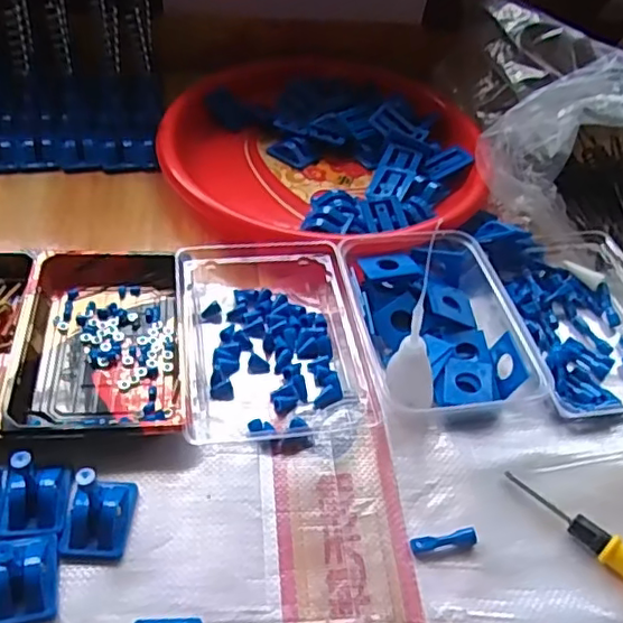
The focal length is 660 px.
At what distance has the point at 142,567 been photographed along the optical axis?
13.96 inches

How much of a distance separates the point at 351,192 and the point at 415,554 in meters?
0.35

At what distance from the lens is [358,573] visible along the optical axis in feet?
1.18

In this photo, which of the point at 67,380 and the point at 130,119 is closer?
the point at 67,380

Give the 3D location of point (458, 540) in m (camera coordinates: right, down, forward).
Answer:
(0.084, 0.131, 0.375)

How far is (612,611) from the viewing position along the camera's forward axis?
35.7 centimetres

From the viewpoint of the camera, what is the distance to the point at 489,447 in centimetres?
42.5

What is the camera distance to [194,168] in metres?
0.61

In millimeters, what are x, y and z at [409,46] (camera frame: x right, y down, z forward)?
(109, -296, 732)

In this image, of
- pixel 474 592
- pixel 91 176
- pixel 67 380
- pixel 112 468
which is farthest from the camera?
pixel 91 176

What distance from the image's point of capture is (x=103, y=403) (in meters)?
0.43

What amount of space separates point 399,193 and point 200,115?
22.1 centimetres

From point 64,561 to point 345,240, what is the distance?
290 mm

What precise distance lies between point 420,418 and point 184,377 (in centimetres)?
16.2

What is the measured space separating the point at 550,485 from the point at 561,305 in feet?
0.56

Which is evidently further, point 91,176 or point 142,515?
point 91,176

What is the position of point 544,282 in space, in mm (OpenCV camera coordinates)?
(188, -23, 531)

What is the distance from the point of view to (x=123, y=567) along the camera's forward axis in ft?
1.16

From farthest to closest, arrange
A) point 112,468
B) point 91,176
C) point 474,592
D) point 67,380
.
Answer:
point 91,176 > point 67,380 > point 112,468 > point 474,592

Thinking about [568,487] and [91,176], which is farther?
[91,176]

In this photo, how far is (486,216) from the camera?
57.7 cm

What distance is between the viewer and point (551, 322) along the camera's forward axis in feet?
1.65

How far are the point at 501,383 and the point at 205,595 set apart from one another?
23.7 centimetres
